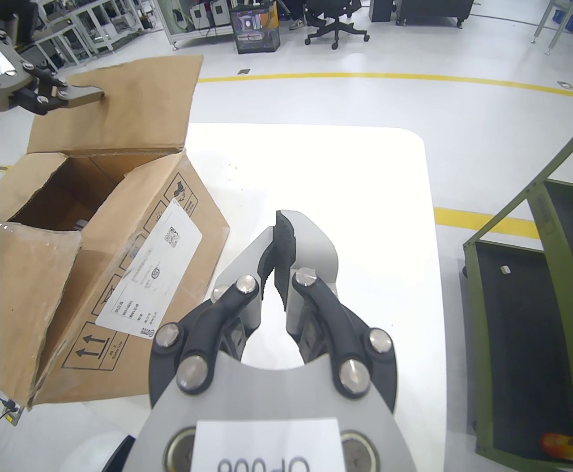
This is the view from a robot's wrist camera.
What's the z-distance of the box at column 112, row 251 from the camera in centimetres? Answer in a sentence.
The range from the camera to the box at column 112, row 251 is 17.3 centimetres.
What's the z-distance of pixel column 461, row 362 from the camera in centimetres? Answer in a sentence.
The range from the camera to pixel column 461, row 362 is 68.0 centimetres.
What's the z-distance of pixel column 488, row 197 from the camera in centimetres? Answer in a sentence.
The range from the camera to pixel column 488, row 197 is 102.5 centimetres.
What's the z-distance of pixel column 339, row 88 from the camera in centimetres? Answer in a sentence.
The range from the camera to pixel column 339, row 88 is 174.7 centimetres.
What's the z-distance of pixel column 163, row 224 from the camera in centimetres? Answer in a sentence.
The range from the camera to pixel column 163, row 224 is 21.6 centimetres.
